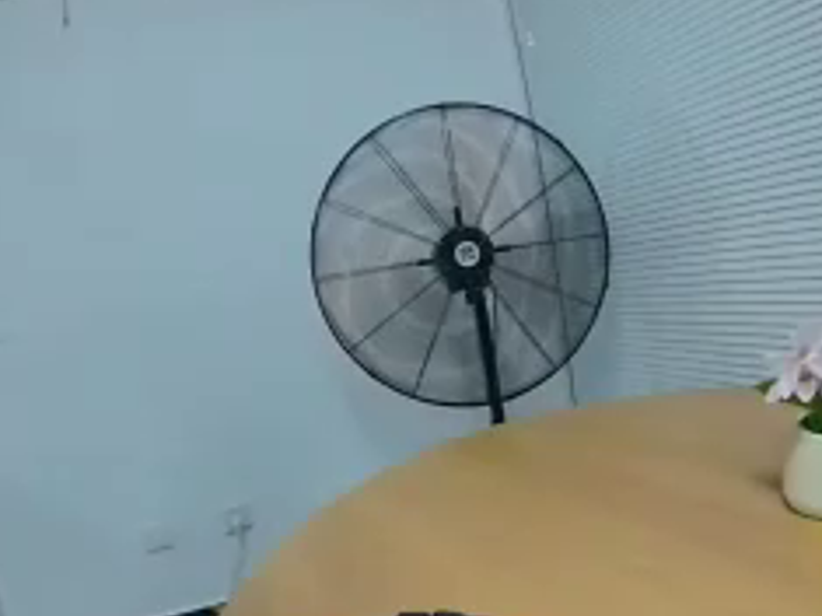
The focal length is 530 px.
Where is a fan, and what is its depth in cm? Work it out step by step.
Location: (456, 232)
Edge pixels: (393, 388), (528, 119)
Size in pixels = sqrt((528 - 393)**2 + (388 - 119)**2) = 301 px
Actual size ~ 77.4 cm
Depth = focal length * actual size / size in pixels = 530 * 77.4 / 301 = 136.3 cm
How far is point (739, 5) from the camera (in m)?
0.839
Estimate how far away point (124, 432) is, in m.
1.484
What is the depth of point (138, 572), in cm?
152.8
